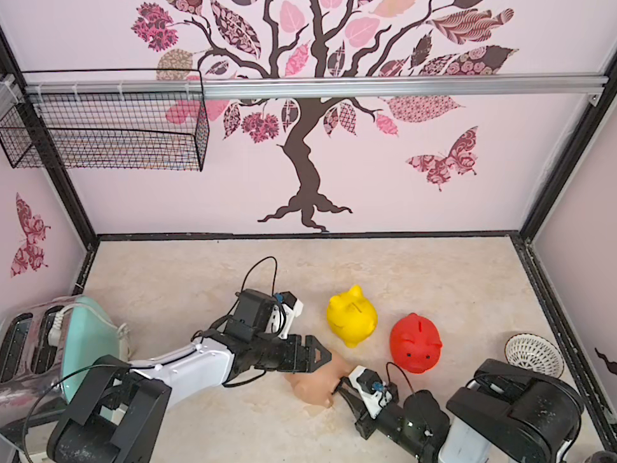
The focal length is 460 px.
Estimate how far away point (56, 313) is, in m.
0.843
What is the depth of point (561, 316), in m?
1.139
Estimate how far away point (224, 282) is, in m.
1.139
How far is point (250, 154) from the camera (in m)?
1.088
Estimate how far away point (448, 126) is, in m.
1.051
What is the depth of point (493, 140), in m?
1.097
